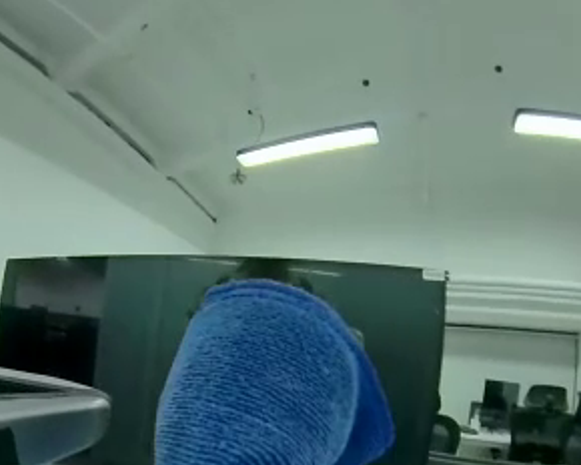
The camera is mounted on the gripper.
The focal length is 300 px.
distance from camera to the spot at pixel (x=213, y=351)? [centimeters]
8.3 cm.

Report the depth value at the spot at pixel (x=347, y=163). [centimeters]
351.8 cm.

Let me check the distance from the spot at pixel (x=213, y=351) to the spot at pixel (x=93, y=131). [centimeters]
337.7 cm.

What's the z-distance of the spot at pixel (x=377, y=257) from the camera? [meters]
3.313 m.

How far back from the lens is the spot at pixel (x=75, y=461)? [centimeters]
24.0 cm.

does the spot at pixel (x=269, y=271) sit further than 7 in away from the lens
Yes.

